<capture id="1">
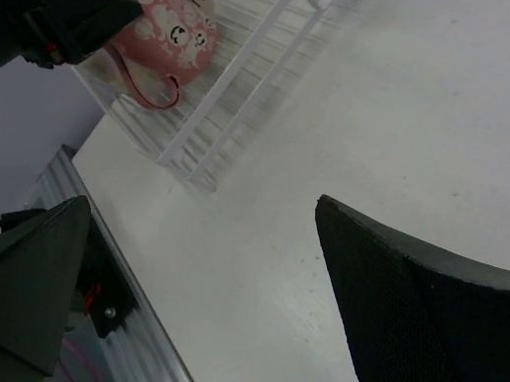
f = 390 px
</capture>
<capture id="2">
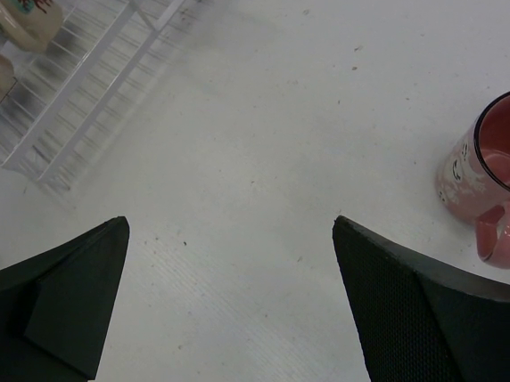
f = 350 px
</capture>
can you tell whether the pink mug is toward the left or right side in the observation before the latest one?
Left
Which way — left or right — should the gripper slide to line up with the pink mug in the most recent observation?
Right
